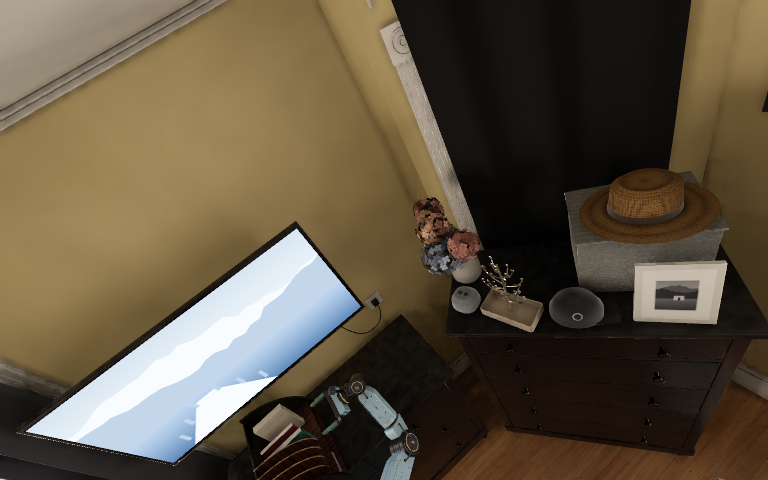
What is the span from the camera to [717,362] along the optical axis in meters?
1.045

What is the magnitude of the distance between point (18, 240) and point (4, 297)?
0.651 feet

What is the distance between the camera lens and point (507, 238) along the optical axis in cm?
152.6

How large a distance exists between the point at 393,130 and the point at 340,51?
1.143ft

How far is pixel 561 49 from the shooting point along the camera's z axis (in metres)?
0.988

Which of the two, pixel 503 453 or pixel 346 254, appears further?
pixel 503 453

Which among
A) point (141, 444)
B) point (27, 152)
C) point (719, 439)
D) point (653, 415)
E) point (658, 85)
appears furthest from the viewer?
point (719, 439)

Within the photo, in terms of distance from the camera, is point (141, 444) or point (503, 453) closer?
point (141, 444)

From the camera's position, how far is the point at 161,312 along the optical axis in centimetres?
124.5

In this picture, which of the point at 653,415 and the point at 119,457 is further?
the point at 653,415

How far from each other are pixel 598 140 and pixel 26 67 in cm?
158.2

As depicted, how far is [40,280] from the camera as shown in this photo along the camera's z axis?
3.363 feet

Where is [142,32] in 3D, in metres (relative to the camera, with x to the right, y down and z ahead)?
(-0.673, -0.578, 0.901)

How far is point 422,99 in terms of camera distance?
121.8 centimetres

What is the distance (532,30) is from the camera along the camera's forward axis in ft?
3.107

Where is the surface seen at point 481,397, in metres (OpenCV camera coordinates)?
(0.701, 1.132, 2.325)

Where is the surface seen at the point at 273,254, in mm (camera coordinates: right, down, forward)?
(-374, 49, 1094)

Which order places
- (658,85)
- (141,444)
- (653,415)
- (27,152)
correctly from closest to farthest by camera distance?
(27,152), (658,85), (141,444), (653,415)

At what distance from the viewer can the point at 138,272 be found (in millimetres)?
1152

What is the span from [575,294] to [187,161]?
1363mm

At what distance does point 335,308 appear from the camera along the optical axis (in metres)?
1.374

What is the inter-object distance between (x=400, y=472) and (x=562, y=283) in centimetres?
91.6

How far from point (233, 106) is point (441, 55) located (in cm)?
70.9
